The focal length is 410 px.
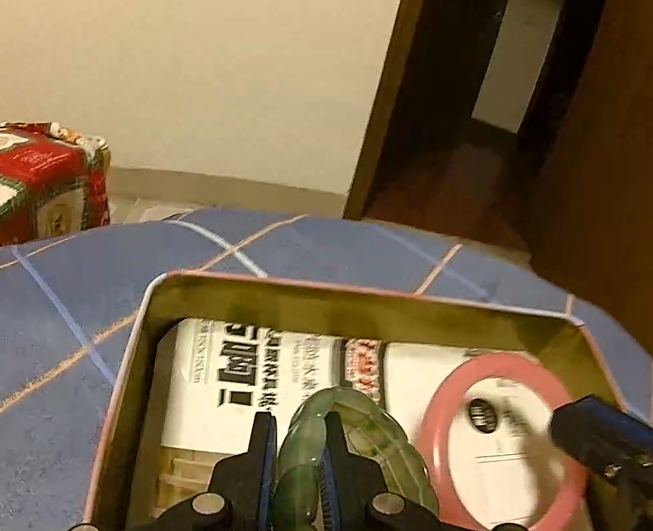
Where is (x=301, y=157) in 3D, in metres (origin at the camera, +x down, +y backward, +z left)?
(-0.348, -1.285, 0.077)

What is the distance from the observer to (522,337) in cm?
18.4

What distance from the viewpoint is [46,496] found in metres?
0.10

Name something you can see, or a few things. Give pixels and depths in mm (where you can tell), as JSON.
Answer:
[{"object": "tin", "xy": [129, 393], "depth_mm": 110}, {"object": "green bangle", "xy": [300, 494]}, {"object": "doorway", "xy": [487, 62], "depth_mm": 2491}, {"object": "pink bangle", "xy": [507, 446]}]

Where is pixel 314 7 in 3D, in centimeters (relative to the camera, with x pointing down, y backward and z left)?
(-72.6, -97.6, 1.7)

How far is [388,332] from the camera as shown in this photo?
0.576 feet

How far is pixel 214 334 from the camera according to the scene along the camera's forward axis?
6.44 inches

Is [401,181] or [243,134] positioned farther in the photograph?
[401,181]

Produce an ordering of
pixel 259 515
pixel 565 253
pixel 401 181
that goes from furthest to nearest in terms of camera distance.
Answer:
pixel 401 181
pixel 565 253
pixel 259 515

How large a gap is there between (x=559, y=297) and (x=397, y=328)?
0.16 meters

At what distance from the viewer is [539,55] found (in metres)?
2.43

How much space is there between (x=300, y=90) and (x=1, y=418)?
1.18m

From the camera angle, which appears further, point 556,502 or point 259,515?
point 556,502

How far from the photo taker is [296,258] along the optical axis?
0.735 feet

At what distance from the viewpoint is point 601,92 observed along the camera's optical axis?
3.753ft

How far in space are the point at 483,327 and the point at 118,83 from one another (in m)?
1.27

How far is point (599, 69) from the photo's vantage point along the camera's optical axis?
114.2 cm

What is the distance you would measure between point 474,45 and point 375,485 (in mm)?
3011
